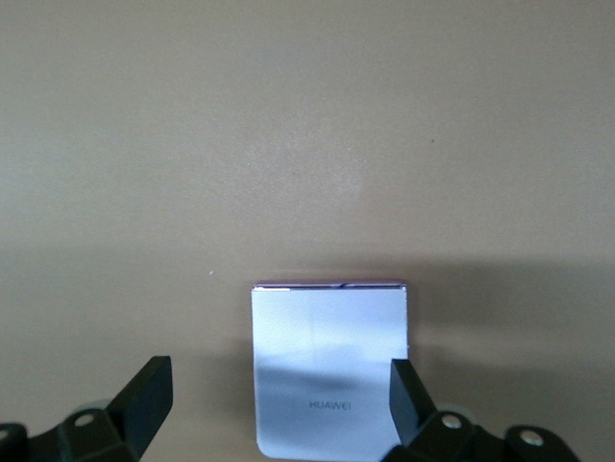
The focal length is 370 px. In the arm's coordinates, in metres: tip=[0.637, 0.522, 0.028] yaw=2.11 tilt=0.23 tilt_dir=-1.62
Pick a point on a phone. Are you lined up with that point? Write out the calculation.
Phone: pixel (329, 367)
Going straight down, the gripper lands at: (290, 360)
Error right in the image ≈ 0.018 m
Error up in the image ≈ -0.003 m
Image right, in the arm's axes = (cos(yaw), sin(yaw)) = (cos(2.11), sin(2.11)) = (-0.513, 0.858)
Image up, in the arm's axes = (-sin(yaw), cos(yaw)) = (-0.858, -0.513)
Move = error right · image right + error up · image up = 0.018 · (-0.513, 0.858) + (-0.003) · (-0.858, -0.513) = (-0.007, 0.017) m
Goal = tip + move = (0.637, 0.522) + (-0.007, 0.017) = (0.630, 0.539) m
Length of the move = √((-0.007)² + 0.017²) = 0.018 m
Lined up (within 0.02 m)? 0.018 < 0.02, so yes
